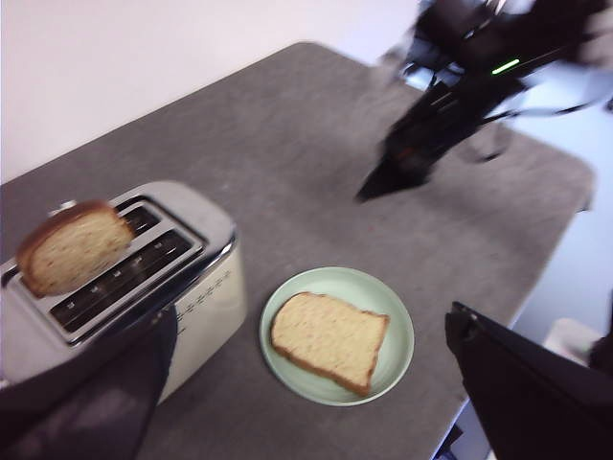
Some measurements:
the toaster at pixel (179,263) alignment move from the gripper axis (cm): left: 14; down: 11
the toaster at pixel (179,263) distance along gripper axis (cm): 29
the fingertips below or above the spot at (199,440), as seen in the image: above
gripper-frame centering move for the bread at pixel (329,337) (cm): right: 2; down: 25
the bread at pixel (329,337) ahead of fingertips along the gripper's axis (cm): 37
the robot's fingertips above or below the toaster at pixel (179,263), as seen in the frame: below
